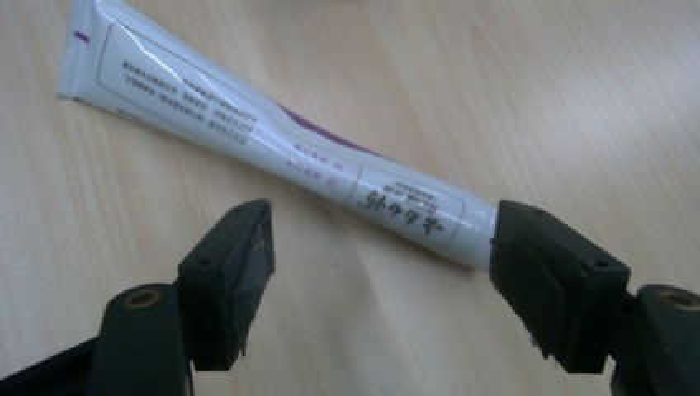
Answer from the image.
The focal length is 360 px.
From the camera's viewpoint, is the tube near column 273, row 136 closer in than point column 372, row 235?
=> Yes.
